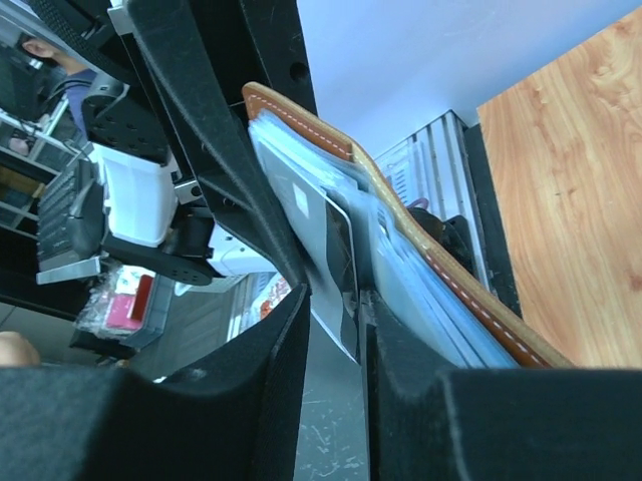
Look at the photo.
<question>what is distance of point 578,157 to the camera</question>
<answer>48.1 cm.</answer>
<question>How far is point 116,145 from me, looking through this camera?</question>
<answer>32.1 cm.</answer>
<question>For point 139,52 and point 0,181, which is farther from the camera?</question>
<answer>Point 0,181.</answer>
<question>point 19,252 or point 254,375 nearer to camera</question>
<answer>Point 254,375.</answer>
